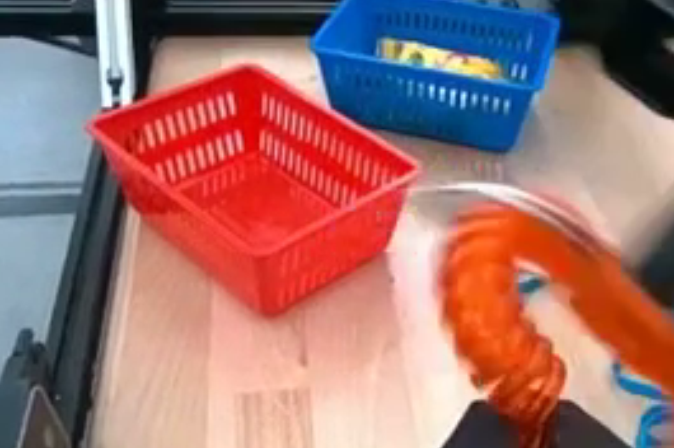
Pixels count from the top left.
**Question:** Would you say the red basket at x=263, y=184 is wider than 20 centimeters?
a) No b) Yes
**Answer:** a

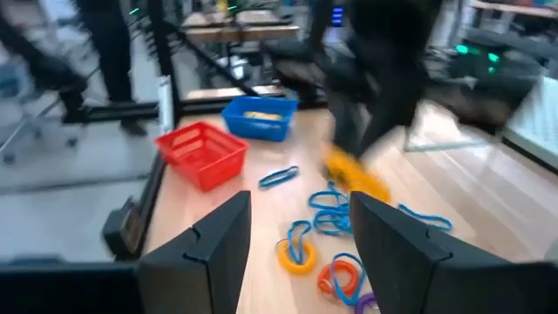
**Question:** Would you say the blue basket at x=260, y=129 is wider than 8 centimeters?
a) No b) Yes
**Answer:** b

